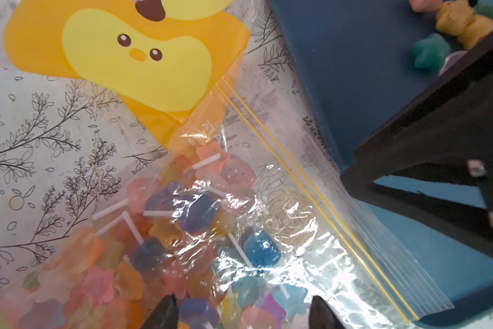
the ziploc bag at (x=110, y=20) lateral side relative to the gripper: left
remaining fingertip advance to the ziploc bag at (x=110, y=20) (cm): 11
